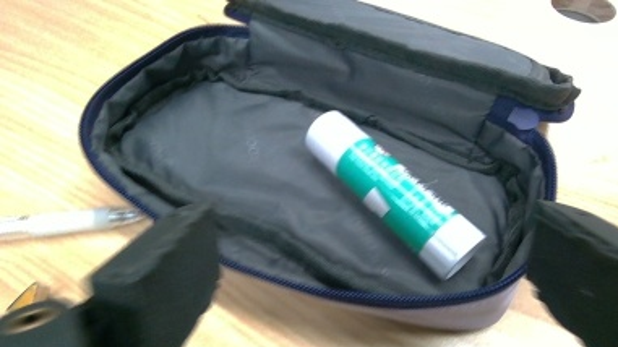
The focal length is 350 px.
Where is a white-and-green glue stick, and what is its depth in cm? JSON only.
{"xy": [396, 195], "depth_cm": 15.4}
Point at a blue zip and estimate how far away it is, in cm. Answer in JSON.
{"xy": [242, 162], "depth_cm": 18.9}
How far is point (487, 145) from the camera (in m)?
0.183
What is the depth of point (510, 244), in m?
0.157
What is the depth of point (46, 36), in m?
0.270
